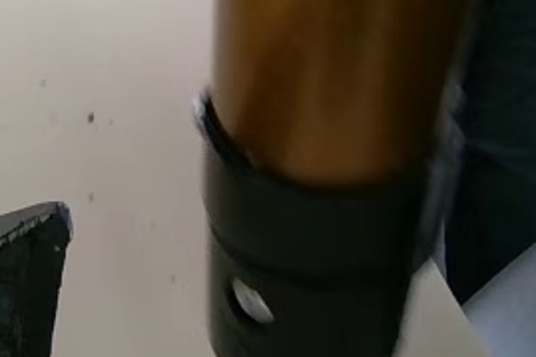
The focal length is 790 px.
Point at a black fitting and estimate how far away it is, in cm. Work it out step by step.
Position in the image: (313, 266)
Endpoints: (209, 244), (410, 272)
Apparent size = √((410 - 209)² + (272 - 244)²) = 203 px
Real size ≈ 2.4 cm
Distance = focal length × real size / apparent size = 790 × 2.4 / 203 = 9.3 cm
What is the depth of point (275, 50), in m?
0.076
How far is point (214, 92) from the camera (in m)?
0.085
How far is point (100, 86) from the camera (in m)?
0.240
